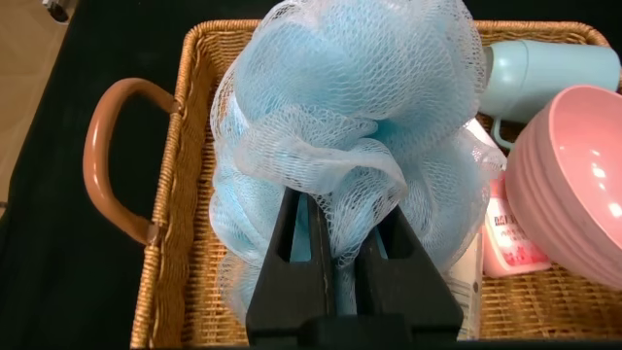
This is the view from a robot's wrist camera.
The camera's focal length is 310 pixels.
(1) Any idea how far the pouf at (350,126) is from the spot at (558,310), in centimetres? Digits only.
Solution: 28.2
(2) Camera distance of the spot at (418,118), in centimetres? Digits only.
Solution: 10.5
(3) Checking: how far is the spot at (278,127) from my camera right now, in centimetres? Digits only.
Solution: 10.0
(4) how far away is the spot at (219,15) from the camera in this shot
Use centimetres. Digits only.
Solution: 40.1
